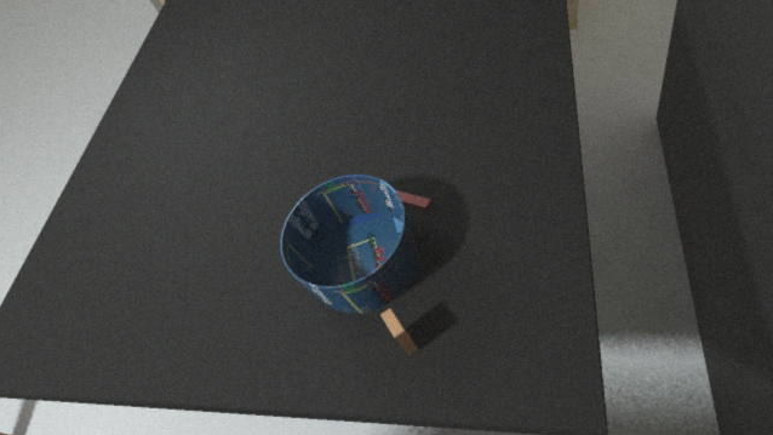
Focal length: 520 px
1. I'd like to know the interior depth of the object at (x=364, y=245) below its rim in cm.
7.4
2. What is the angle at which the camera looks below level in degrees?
52
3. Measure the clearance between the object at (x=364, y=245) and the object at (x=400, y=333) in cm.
3.4
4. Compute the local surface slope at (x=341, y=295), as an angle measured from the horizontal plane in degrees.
88
